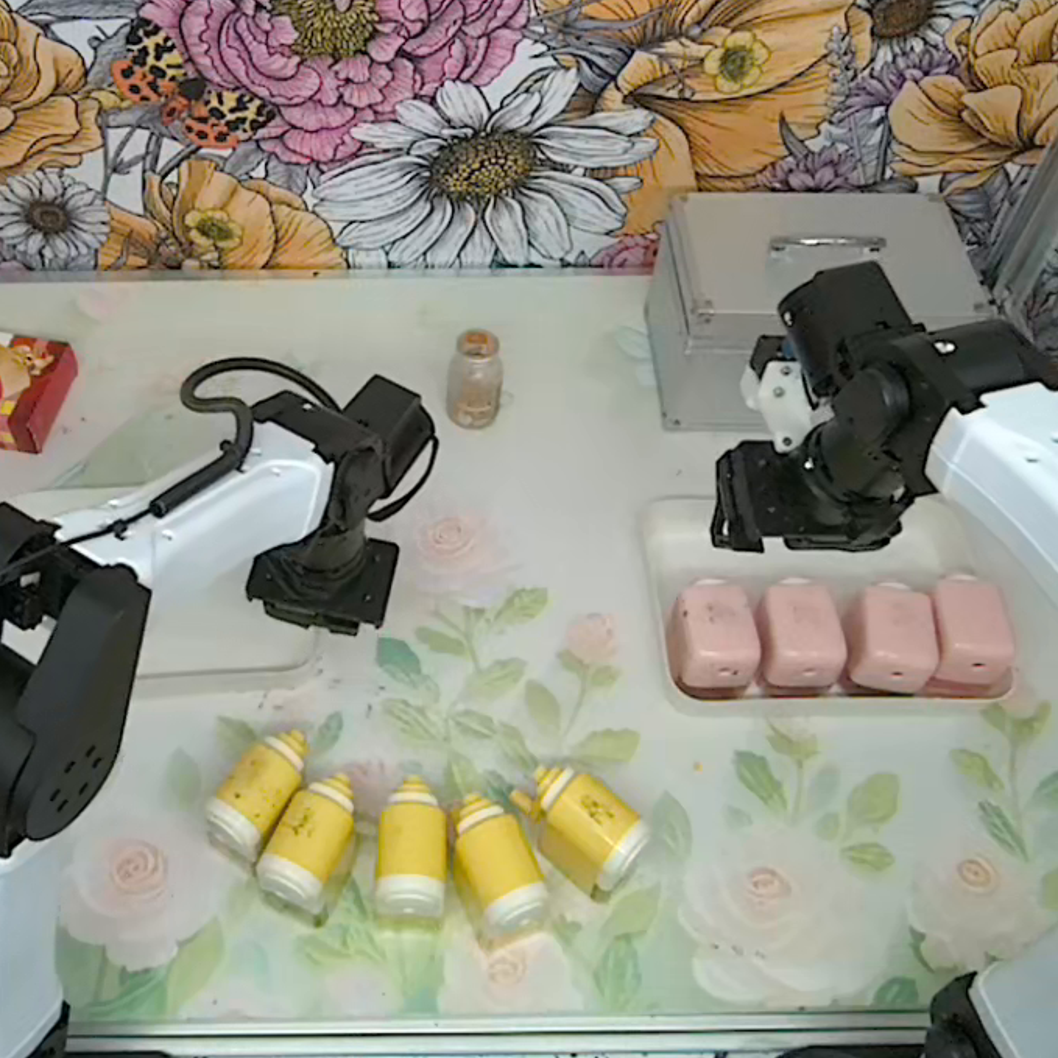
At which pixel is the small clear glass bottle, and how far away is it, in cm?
(476, 362), 105.5 cm
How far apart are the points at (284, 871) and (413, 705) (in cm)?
19.5
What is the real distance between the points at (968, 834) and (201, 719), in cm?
58.3
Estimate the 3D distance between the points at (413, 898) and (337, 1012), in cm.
10.5
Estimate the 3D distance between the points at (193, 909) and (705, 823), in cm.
37.8
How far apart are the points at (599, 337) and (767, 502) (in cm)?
45.6
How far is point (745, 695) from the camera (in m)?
0.93
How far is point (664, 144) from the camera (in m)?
1.15
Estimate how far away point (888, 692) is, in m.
0.91
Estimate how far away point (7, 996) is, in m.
0.62
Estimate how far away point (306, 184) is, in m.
1.19
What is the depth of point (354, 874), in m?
0.85
